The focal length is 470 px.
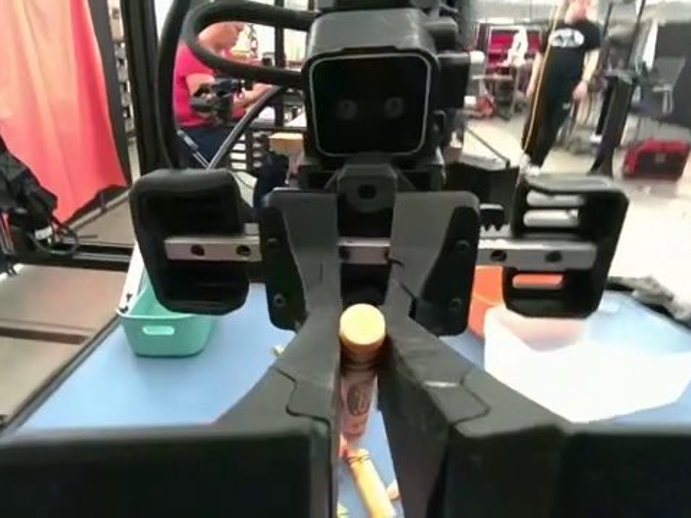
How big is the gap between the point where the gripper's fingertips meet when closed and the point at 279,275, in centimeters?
7.5

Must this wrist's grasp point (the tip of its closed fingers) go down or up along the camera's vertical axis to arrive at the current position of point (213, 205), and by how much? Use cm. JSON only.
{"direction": "up", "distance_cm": 4.1}

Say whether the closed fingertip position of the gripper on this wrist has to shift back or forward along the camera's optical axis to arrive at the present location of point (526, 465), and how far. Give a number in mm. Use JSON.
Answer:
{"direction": "back", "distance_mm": 63}

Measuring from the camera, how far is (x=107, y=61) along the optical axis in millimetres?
3414

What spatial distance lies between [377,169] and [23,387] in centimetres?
206.5

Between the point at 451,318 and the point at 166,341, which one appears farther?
the point at 166,341

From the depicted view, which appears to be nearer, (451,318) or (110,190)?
(451,318)

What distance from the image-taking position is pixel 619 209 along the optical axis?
18.0 centimetres

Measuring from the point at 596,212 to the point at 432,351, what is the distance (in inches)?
5.36

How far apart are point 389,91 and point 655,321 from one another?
0.502 metres

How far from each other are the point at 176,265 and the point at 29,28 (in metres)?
3.509

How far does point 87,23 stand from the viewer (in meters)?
3.215

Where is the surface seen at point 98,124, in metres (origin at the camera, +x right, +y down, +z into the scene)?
(-1.891, -1.030, 3.432)

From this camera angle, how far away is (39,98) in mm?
2898

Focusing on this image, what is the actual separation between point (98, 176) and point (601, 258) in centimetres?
391.3

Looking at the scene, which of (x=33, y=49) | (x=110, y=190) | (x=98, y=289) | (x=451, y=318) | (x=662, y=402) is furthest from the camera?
(x=110, y=190)

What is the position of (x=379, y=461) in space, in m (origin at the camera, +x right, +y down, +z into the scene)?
(0.029, 0.177, 0.413)

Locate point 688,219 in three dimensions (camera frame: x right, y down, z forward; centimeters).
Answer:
(274.3, -31.6, 394.2)

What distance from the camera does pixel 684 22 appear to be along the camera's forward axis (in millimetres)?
4018

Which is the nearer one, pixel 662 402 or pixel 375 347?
pixel 375 347

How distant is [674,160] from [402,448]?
522.1 cm

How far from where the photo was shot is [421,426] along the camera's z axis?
75mm

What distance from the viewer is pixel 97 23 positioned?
10.799 feet

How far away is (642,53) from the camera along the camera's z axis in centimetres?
411.6

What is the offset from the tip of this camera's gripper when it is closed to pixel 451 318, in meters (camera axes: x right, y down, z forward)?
(0.038, 0.005, 0.075)

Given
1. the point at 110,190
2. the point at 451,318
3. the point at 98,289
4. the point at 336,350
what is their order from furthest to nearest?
the point at 110,190, the point at 98,289, the point at 451,318, the point at 336,350

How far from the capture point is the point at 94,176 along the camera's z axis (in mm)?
3447
